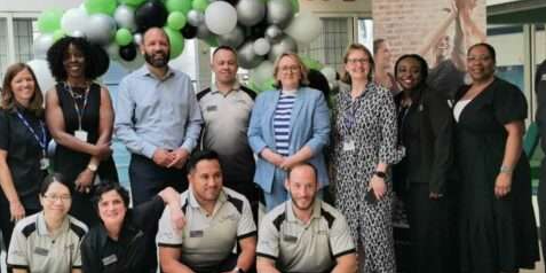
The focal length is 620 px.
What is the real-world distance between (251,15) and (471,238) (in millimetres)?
1909

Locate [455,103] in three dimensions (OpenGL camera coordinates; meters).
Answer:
(0.99, 0.18, -3.49)

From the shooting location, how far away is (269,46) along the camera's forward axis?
13.8 ft

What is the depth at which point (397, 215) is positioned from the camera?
3.71m

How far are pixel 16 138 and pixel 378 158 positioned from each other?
1.88 m

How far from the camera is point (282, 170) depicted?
327 centimetres

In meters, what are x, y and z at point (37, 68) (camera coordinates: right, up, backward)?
(-1.59, 0.46, -4.07)

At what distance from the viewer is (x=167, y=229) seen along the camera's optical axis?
2.92 metres

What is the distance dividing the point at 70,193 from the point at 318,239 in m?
1.20

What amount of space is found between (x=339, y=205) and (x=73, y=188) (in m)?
1.43

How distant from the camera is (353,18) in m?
7.72

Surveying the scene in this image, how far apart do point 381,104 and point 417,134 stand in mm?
282

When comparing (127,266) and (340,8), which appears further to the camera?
(340,8)

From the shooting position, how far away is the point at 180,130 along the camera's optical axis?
130 inches

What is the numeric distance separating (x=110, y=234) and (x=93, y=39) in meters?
1.55

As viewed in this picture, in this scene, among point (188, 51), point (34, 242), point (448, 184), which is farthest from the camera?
point (188, 51)

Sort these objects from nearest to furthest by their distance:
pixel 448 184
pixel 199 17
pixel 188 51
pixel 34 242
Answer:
1. pixel 34 242
2. pixel 448 184
3. pixel 199 17
4. pixel 188 51

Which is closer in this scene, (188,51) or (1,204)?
(1,204)

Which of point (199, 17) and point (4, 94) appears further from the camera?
point (199, 17)

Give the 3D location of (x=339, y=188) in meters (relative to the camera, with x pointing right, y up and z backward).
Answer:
(0.36, -0.29, -3.45)

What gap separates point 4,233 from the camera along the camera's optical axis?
329cm

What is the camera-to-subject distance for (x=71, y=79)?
10.7 feet

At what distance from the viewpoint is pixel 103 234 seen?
2.83 meters
